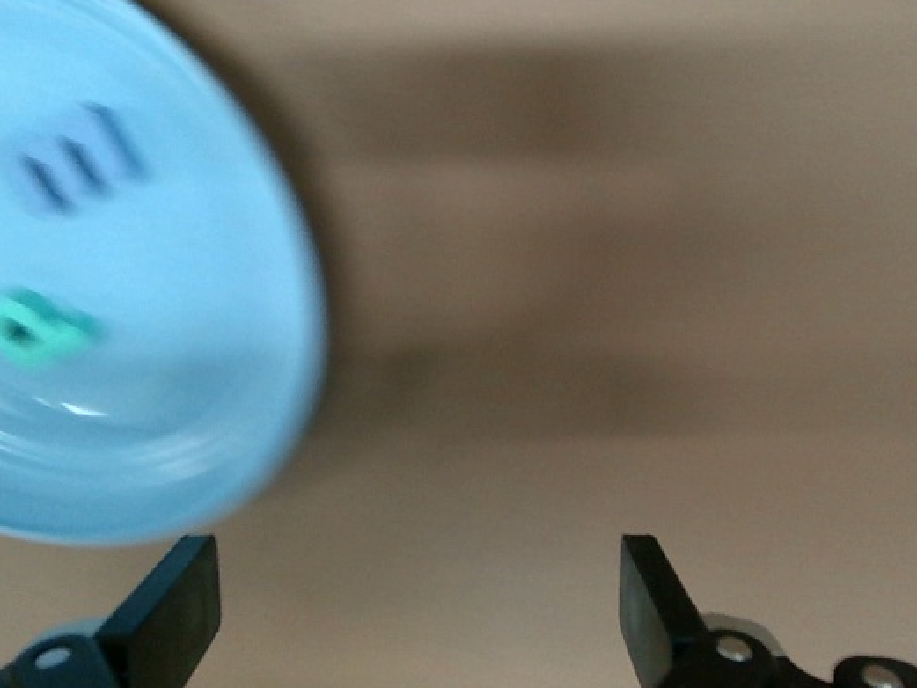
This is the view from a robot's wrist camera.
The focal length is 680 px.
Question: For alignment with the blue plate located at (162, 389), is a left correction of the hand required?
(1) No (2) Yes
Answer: 2

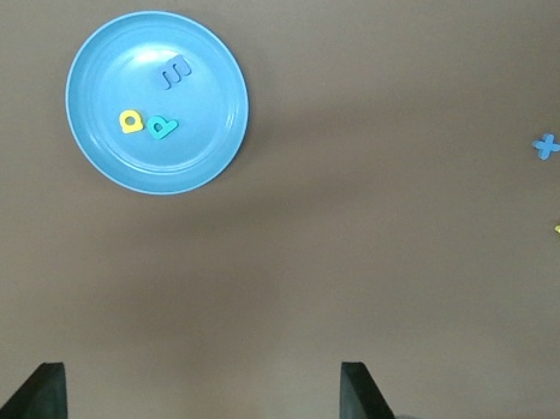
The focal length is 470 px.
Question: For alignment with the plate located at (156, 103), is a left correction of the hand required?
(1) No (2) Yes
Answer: 2

